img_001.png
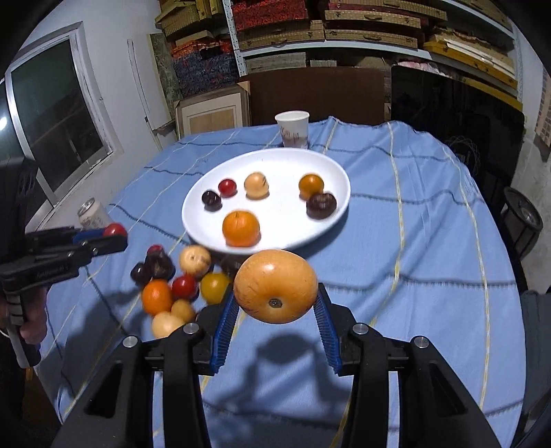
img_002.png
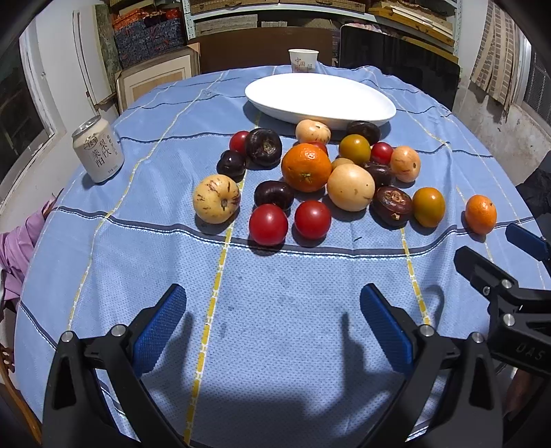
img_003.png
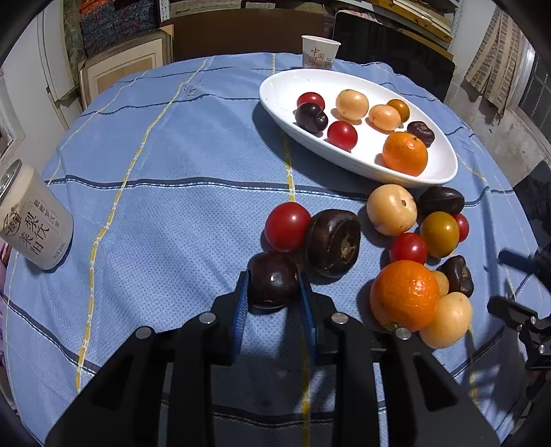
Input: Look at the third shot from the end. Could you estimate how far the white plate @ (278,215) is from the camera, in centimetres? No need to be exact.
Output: That's 31 cm.
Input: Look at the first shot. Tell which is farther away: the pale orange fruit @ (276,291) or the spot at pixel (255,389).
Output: That would be the spot at pixel (255,389).
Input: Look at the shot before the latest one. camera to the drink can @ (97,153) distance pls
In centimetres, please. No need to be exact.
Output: It's about 20 cm away.
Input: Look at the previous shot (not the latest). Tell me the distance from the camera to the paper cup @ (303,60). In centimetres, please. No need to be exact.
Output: Roughly 38 cm from the viewpoint.
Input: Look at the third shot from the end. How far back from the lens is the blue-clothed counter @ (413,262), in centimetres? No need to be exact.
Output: The blue-clothed counter @ (413,262) sits about 20 cm away.
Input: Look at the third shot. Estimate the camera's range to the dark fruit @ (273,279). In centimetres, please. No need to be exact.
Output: Roughly 11 cm.
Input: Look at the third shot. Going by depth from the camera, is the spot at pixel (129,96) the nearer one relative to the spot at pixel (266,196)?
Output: nope
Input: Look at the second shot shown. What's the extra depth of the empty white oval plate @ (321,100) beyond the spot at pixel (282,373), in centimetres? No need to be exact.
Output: The empty white oval plate @ (321,100) sits 22 cm further back.
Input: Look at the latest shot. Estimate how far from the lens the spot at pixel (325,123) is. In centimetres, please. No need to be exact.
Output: Roughly 18 cm.
